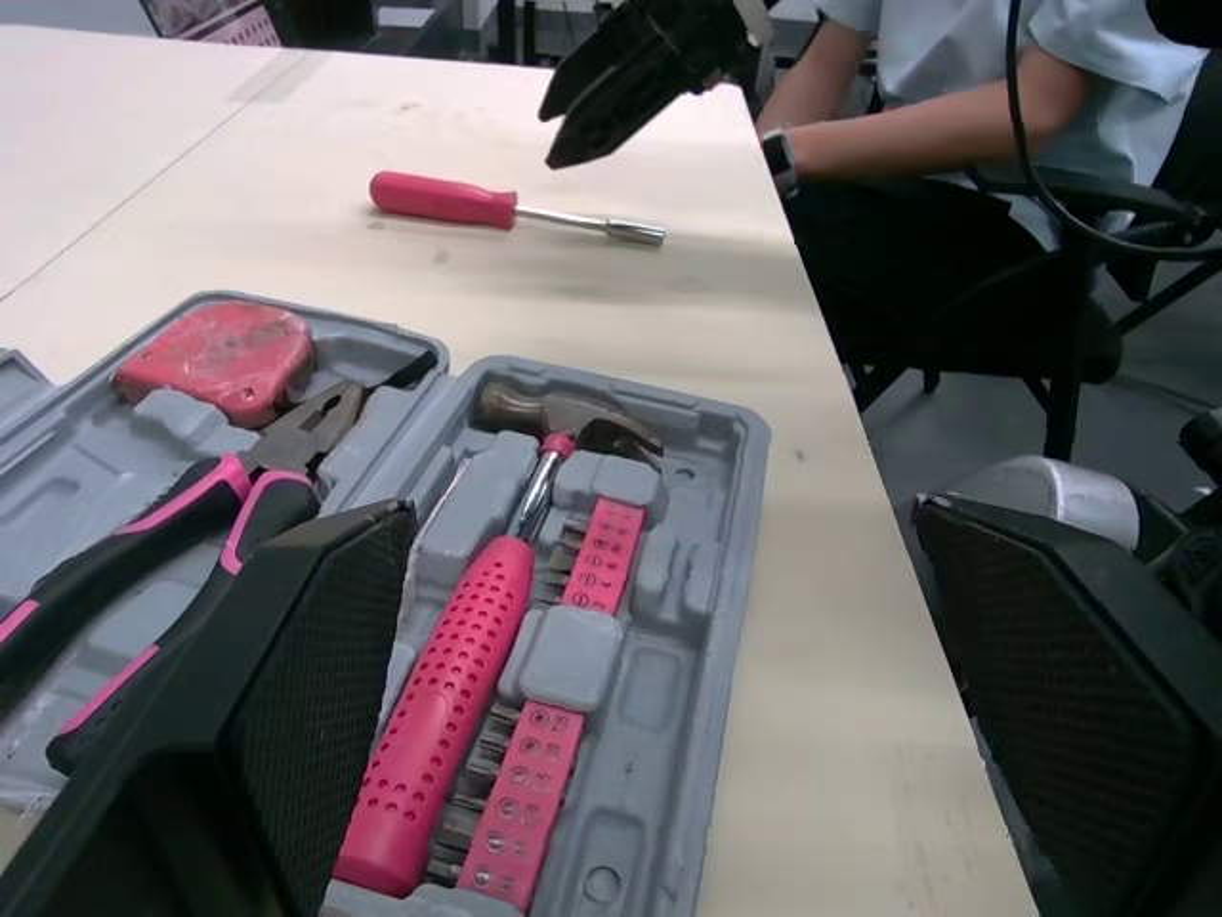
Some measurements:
0.1 m wide hole, the red tape measure @ [210, 360] pass or not Yes.
Which one is less deep in the scene, the seated person @ [955, 94] or the pink-handled hammer @ [476, 669]? pink-handled hammer
